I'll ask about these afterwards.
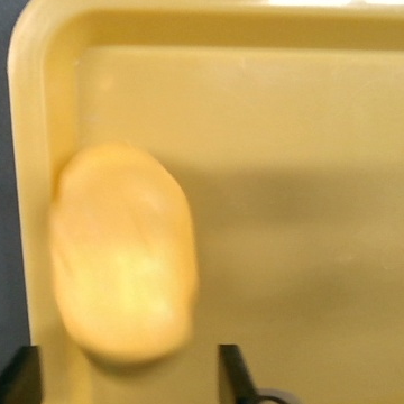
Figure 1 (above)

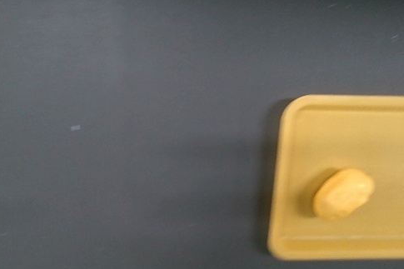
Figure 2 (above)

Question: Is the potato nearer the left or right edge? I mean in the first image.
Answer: left

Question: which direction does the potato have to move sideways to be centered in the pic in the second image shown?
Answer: left

